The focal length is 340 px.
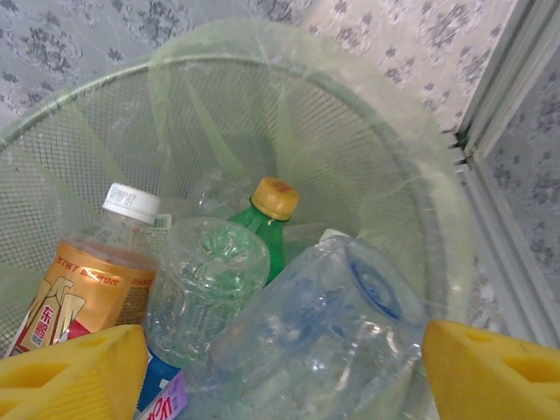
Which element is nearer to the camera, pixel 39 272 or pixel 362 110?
pixel 362 110

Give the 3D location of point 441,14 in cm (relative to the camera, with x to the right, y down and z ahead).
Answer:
(16.5, -20.2, 34.8)

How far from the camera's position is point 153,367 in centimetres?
19.3

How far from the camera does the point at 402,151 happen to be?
15.6cm

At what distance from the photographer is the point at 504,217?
435 mm

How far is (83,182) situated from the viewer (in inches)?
9.59

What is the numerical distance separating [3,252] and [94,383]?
0.192 metres

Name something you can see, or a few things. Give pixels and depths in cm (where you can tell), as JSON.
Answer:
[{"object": "orange-labelled bottle", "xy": [82, 280], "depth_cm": 17.6}, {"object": "clear bottle", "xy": [306, 341]}, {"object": "green bottle", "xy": [262, 232]}]

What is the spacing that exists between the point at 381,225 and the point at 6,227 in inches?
9.02

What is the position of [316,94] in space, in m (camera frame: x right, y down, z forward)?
(0.020, -0.065, 0.193)

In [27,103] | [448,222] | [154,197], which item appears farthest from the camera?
[27,103]

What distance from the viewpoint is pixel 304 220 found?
0.994 ft

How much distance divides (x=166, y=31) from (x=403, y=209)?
0.296m

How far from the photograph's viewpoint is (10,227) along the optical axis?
21.2 centimetres

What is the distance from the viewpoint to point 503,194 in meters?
0.455

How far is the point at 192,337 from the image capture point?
19.0cm

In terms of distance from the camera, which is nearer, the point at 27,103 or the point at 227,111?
the point at 227,111

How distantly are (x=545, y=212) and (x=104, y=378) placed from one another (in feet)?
1.521
